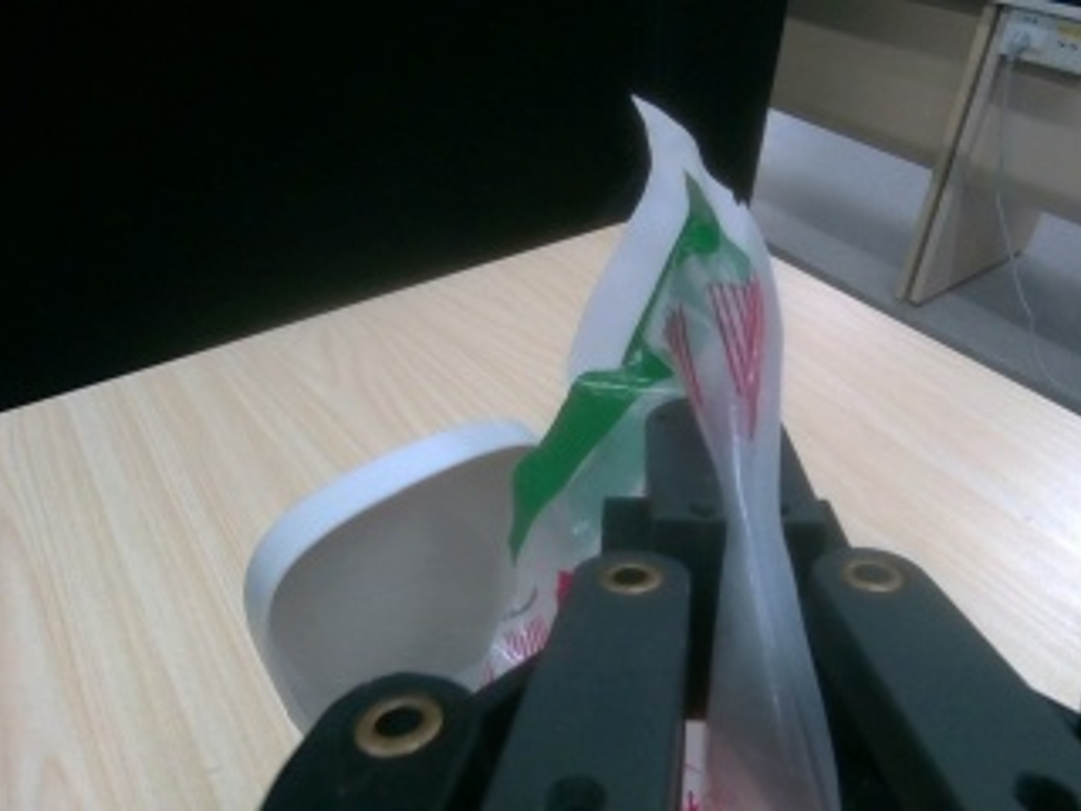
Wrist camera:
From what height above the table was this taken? 0.282 m.
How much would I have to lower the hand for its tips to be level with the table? 0.206 m.
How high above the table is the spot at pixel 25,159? 0.067 m.
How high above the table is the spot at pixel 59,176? 0.053 m.
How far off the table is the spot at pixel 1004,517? 0.000 m.
